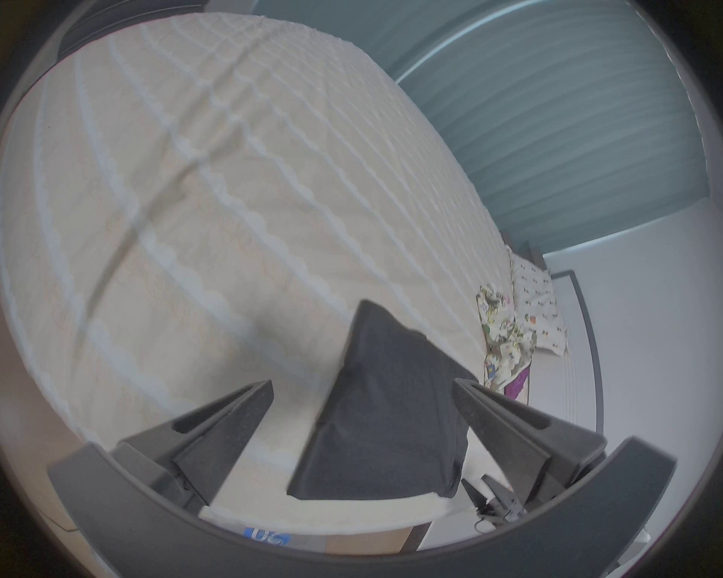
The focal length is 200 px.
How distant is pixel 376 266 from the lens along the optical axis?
256mm

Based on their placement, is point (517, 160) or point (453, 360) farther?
point (517, 160)

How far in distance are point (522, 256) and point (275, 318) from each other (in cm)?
193.6

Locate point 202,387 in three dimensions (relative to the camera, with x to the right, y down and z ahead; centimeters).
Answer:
(-11.5, 7.1, 10.7)

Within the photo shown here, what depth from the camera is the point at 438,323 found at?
32.6 centimetres

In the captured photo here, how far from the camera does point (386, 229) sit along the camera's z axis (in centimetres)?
29.2

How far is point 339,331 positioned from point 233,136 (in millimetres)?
249

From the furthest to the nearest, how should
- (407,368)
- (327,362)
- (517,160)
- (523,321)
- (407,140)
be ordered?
1. (517,160)
2. (523,321)
3. (407,140)
4. (407,368)
5. (327,362)

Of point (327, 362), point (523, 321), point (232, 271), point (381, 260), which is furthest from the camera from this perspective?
point (523, 321)

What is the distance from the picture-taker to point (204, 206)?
0.13 m

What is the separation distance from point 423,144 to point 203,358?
799 millimetres

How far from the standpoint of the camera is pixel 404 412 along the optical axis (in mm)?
205

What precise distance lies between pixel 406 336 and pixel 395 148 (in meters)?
0.43

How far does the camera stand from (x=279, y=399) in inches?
5.62

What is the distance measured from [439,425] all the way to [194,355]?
0.31 meters

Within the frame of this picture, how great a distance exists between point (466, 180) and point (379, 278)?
102.4 centimetres

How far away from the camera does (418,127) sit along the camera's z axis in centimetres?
62.1

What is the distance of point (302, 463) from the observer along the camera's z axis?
0.13 m

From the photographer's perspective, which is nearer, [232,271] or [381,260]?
[232,271]

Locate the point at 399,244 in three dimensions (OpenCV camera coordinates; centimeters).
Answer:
(6.1, -7.1, 30.3)

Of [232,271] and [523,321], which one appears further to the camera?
[523,321]

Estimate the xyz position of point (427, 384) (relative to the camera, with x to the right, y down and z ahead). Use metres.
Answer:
(0.088, 0.125, 0.235)

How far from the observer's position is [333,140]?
0.26 meters
